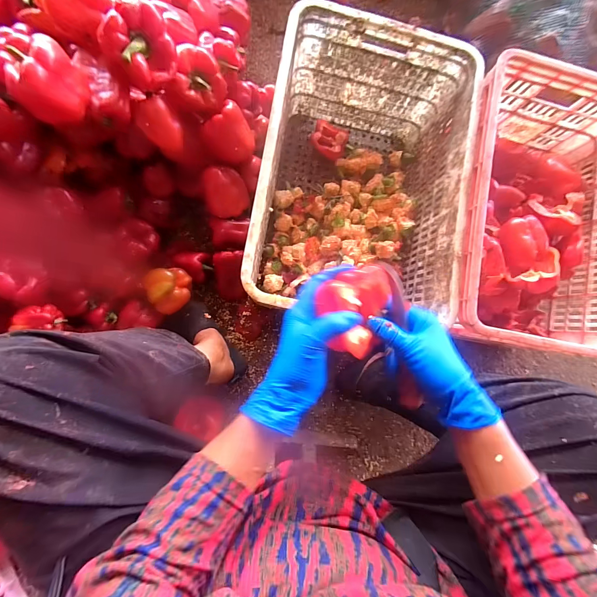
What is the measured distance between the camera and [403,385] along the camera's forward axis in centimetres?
36.8

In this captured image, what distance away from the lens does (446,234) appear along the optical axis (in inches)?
20.96

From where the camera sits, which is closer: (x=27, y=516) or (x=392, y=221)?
(x=27, y=516)

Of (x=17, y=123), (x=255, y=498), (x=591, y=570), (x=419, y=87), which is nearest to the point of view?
(x=591, y=570)

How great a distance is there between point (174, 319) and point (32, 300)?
0.773 feet

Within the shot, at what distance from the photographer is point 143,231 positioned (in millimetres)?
634

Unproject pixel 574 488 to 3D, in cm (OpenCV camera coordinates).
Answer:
(29.6, 20.3, 32.8)

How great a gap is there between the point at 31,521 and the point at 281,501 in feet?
0.775

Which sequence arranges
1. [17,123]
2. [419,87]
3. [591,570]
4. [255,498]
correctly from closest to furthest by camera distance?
[591,570], [255,498], [17,123], [419,87]

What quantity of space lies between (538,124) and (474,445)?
2.411ft

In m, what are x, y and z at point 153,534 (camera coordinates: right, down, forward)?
(-0.121, 0.196, 0.258)

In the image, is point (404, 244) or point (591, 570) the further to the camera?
point (404, 244)

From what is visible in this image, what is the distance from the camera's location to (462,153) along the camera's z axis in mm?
527

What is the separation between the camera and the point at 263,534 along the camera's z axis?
32.9 cm

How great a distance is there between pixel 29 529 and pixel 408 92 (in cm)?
88.3

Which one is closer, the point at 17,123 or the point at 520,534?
the point at 520,534

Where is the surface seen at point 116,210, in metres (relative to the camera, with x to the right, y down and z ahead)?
(-0.363, -0.177, 0.607)

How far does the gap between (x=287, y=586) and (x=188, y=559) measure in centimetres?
9.3

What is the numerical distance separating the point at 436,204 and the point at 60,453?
25.88 inches

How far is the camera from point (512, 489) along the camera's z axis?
0.283 meters

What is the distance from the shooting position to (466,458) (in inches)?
12.59

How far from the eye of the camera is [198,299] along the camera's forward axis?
710 mm

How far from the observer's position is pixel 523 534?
0.898 ft
